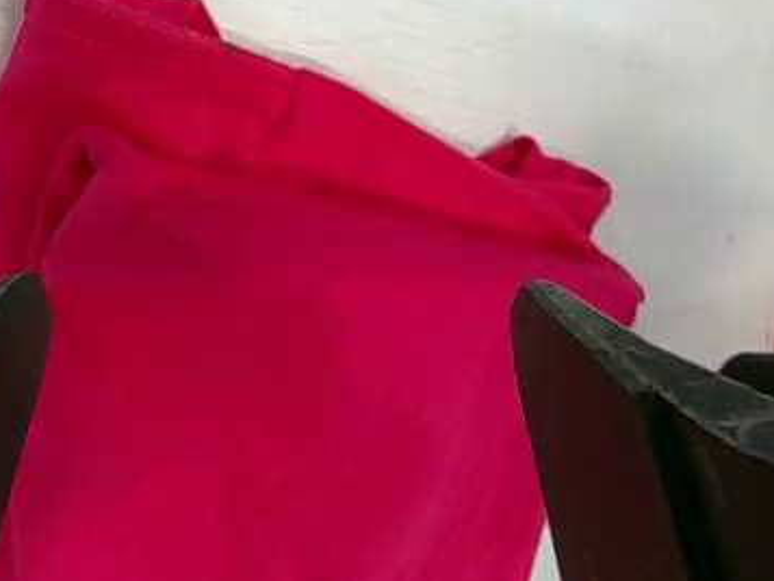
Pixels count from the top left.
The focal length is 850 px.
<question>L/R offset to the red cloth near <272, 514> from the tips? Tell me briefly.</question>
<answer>Just about 0.4 centimeters to the left.</answer>
